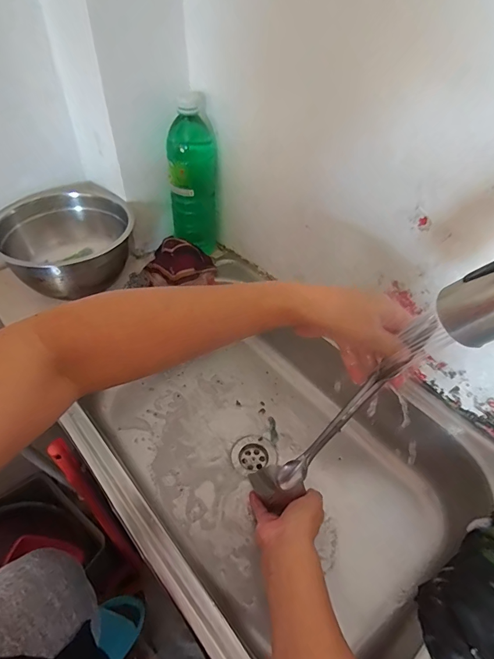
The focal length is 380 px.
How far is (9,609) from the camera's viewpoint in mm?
375

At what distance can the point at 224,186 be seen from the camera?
678 mm

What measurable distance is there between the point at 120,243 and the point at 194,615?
1.574 feet

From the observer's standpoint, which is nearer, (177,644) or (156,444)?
(156,444)

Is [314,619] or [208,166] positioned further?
[208,166]

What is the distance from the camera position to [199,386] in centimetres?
67.3

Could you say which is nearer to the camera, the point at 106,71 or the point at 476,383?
the point at 476,383

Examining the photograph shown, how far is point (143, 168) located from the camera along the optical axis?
75.0 cm

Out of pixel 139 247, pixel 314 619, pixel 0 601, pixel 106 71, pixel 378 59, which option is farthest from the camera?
pixel 139 247

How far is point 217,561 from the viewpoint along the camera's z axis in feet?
1.56

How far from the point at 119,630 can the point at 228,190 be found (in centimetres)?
87.0

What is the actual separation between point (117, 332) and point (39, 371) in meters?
0.06

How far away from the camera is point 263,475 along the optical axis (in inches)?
19.10

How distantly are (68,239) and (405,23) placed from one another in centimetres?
57.8

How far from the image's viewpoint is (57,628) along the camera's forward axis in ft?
1.27

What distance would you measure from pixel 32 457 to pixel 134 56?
0.77m

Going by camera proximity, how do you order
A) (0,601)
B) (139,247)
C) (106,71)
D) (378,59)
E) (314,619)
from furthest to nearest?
(139,247), (106,71), (378,59), (0,601), (314,619)

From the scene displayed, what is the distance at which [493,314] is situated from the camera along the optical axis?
0.28 meters

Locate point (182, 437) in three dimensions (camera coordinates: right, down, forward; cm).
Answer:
(-10.3, 17.3, 60.3)

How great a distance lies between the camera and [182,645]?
78.0cm

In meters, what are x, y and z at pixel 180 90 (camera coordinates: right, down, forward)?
(-0.112, -0.401, 0.670)

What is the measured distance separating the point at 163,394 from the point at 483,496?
48.2cm

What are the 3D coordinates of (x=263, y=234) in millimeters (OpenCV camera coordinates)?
(28, -158, 656)
